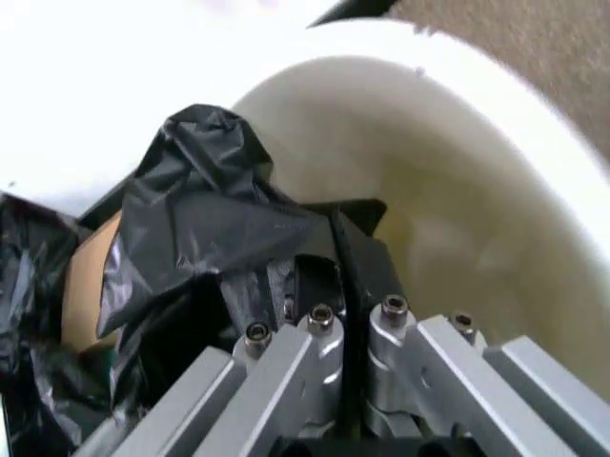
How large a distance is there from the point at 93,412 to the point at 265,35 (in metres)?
0.554

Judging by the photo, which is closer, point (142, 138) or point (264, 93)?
point (264, 93)

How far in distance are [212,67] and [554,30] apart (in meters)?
0.467

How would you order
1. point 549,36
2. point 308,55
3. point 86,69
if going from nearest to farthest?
1. point 308,55
2. point 549,36
3. point 86,69

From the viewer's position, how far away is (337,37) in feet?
0.541

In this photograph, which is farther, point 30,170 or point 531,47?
point 30,170

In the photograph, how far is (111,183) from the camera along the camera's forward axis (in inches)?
26.54

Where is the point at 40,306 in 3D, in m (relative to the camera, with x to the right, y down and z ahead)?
(-0.544, 0.118, 0.640)

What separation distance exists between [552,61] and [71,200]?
2.881 ft

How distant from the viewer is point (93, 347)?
0.593 meters

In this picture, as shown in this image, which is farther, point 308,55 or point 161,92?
point 161,92

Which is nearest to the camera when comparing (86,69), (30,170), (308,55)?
(308,55)

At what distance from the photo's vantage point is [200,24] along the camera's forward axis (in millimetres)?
447

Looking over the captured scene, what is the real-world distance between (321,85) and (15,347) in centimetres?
74.0

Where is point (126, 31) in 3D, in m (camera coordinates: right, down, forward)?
(-0.248, -0.212, 0.434)

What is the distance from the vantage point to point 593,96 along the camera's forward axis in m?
0.320

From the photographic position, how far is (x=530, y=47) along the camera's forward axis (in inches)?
14.15

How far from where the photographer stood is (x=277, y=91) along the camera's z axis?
0.180 m

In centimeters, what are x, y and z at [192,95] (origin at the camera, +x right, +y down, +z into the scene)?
(-19.1, -17.8, 53.9)

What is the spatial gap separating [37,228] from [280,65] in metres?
0.755

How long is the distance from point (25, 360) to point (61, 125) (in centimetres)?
34.1

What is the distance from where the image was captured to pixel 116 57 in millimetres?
461

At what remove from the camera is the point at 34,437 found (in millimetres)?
545
